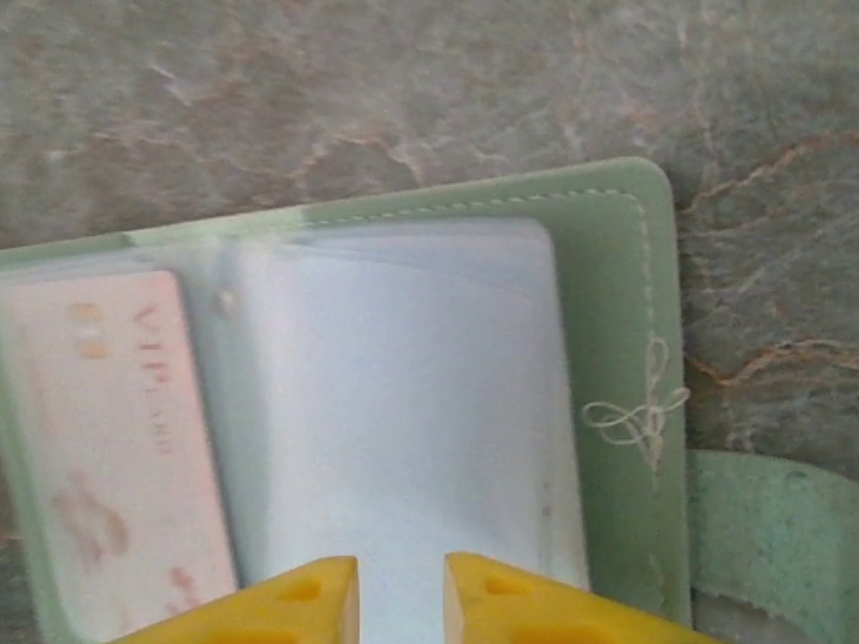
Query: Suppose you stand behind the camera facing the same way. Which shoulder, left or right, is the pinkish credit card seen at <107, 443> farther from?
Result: Right
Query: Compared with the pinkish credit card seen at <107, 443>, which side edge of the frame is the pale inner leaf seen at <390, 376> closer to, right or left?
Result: Right
